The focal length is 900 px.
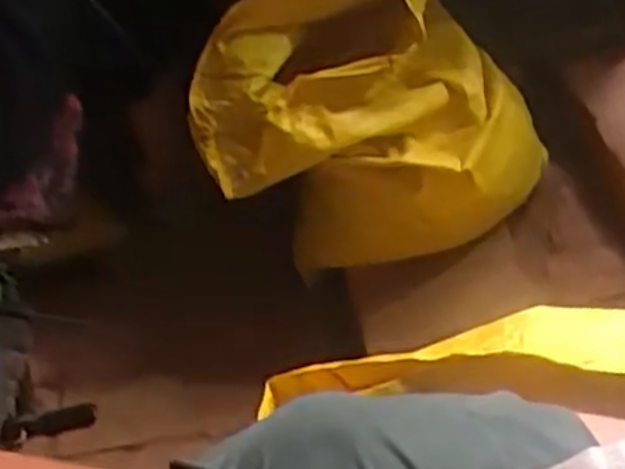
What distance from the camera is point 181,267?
123.0 centimetres

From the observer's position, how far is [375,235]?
3.517 ft

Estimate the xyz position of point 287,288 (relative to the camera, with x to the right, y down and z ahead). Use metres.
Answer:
(-0.032, 0.071, 1.175)

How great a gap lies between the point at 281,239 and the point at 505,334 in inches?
21.60

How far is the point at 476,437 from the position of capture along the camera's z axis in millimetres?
492

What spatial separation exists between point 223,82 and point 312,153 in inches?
5.50

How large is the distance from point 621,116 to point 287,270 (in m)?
0.503

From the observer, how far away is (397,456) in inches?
17.66

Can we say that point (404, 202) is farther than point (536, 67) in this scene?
No

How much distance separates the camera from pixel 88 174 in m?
1.260

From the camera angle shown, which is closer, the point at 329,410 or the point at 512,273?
the point at 329,410

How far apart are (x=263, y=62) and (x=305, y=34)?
58mm

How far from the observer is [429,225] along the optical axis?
3.412 ft

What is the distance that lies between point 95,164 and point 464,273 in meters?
0.524

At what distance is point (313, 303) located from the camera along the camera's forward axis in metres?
1.153

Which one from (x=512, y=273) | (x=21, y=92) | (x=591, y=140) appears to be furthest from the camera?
(x=591, y=140)

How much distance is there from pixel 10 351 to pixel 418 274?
18.33 inches

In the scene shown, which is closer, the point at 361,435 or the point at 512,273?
the point at 361,435

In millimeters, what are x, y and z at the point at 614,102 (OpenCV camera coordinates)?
(418, -183, 1208)

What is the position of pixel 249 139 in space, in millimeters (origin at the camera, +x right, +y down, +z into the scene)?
(-70, -106, 1009)

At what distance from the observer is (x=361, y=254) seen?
3.610 ft

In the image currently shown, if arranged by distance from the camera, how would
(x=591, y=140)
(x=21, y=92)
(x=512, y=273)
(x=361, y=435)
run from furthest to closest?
(x=591, y=140), (x=512, y=273), (x=21, y=92), (x=361, y=435)

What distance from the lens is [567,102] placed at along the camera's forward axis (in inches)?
49.33
